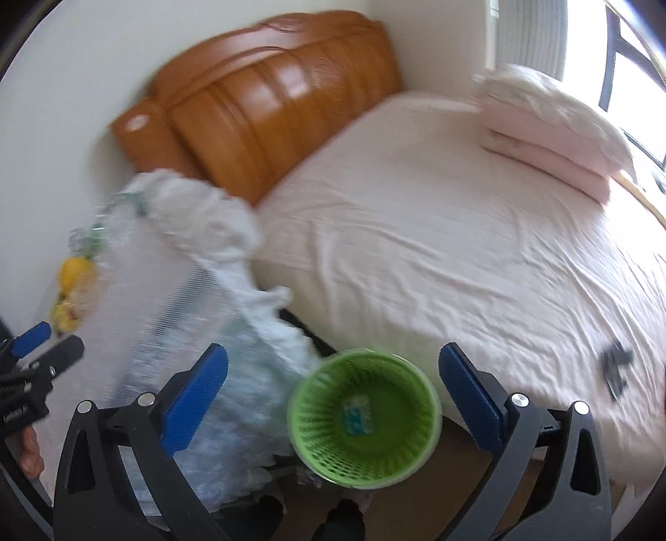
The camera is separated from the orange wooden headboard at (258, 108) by 668 millimetres.
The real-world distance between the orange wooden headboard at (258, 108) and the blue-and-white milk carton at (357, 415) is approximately 948 millimetres.
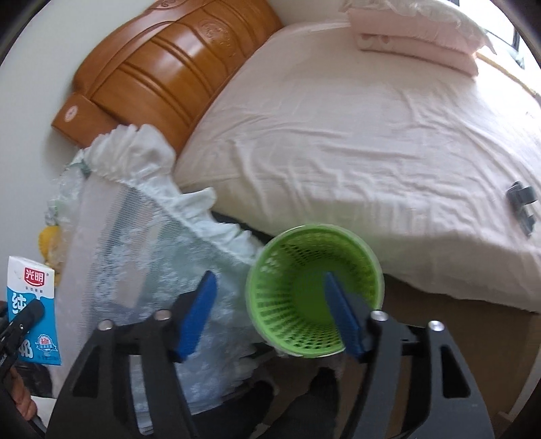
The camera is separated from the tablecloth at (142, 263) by 250 millimetres.
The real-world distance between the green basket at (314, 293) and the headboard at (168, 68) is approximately 963 millimetres.
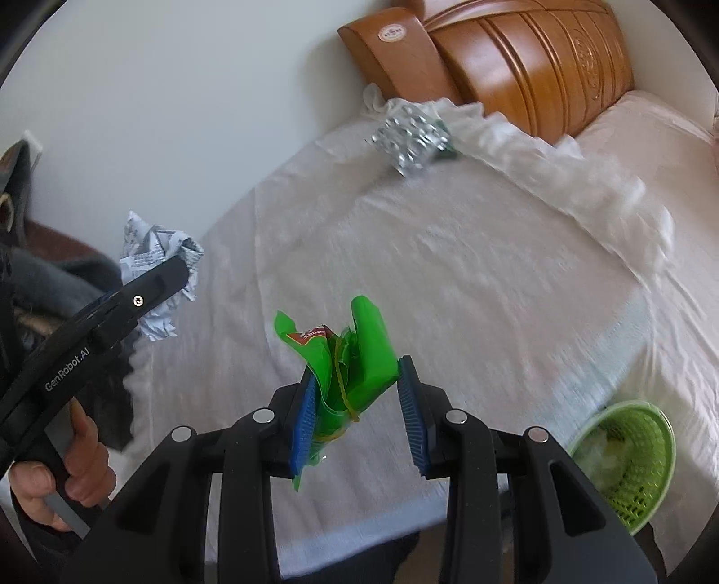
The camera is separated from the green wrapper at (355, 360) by 122 millimetres.
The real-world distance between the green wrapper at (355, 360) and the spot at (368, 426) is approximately 94 millimetres.
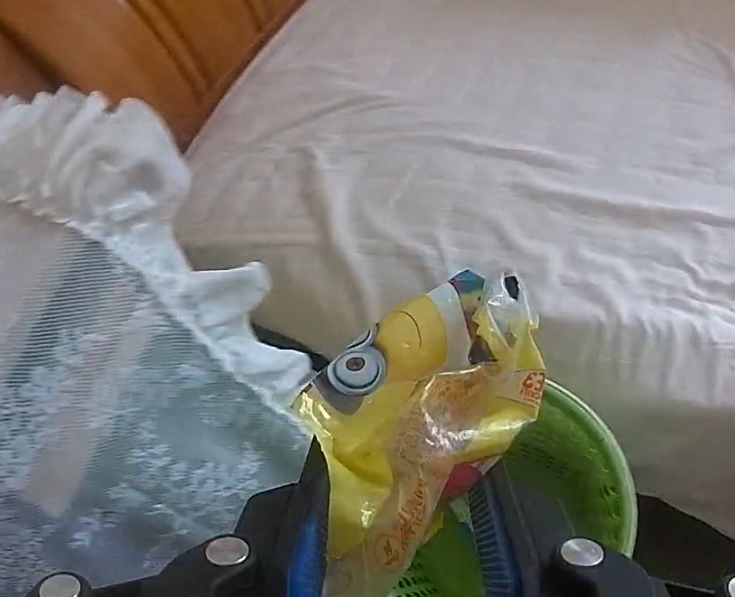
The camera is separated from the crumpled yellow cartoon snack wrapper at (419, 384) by 105 millimetres.
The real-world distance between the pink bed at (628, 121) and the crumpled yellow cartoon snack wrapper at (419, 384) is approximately 644 millimetres.
